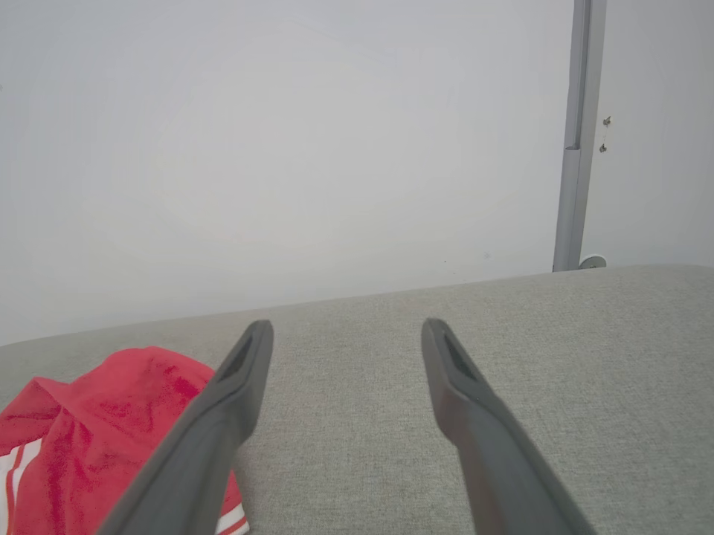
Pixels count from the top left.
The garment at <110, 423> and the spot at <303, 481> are 127 millimetres apart.
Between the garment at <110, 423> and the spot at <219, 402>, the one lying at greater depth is the garment at <110, 423>.
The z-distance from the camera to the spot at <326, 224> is 585 millimetres.
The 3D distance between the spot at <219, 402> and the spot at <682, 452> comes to 275 millimetres.
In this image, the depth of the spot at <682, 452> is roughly 220 millimetres.
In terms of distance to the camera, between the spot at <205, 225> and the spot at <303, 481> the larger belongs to the spot at <205, 225>.
